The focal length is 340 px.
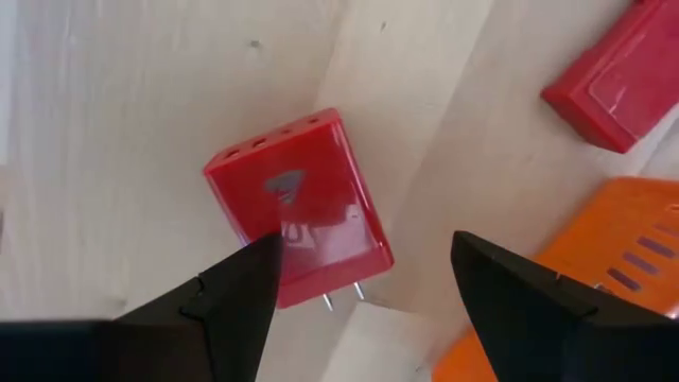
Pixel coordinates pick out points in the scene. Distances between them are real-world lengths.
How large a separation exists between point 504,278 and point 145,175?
0.388ft

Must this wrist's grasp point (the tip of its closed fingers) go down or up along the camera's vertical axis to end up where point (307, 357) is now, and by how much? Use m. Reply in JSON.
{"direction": "down", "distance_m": 0.059}

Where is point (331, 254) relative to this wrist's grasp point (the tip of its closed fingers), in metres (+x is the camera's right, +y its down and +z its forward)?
(-0.013, 0.002, 0.001)

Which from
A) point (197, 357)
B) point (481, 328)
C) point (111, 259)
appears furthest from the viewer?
point (111, 259)

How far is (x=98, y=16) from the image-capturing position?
105 mm

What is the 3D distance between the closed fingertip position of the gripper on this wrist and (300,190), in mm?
29

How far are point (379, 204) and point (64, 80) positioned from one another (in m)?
0.12

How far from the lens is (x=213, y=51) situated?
111 mm

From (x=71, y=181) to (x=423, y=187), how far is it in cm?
12.9

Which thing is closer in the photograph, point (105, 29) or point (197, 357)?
point (197, 357)

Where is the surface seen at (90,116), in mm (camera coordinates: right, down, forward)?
(-83, -24, 114)

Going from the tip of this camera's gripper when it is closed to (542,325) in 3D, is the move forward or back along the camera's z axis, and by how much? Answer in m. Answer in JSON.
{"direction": "back", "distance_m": 0.043}

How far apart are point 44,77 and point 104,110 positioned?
0.062 feet

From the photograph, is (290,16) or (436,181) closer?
(290,16)

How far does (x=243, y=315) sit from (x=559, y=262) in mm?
135

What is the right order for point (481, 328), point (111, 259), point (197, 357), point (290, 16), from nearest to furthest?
point (197, 357) < point (481, 328) < point (290, 16) < point (111, 259)

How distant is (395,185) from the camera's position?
0.13 m

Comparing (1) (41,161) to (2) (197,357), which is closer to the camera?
(2) (197,357)

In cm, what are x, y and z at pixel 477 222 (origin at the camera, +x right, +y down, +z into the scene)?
(5.8, 1.4, 14.3)

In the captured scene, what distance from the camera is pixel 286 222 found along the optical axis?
10.6 centimetres

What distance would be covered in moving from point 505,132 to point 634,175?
0.210ft

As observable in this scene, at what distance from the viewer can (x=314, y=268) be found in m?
0.11

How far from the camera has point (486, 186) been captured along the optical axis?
0.14 m

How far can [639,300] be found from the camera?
11.7 centimetres

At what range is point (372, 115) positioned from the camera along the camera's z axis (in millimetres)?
124

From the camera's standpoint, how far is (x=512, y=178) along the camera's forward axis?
5.45 inches

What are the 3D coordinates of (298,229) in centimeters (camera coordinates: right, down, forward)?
(-1.2, 1.2, 10.7)
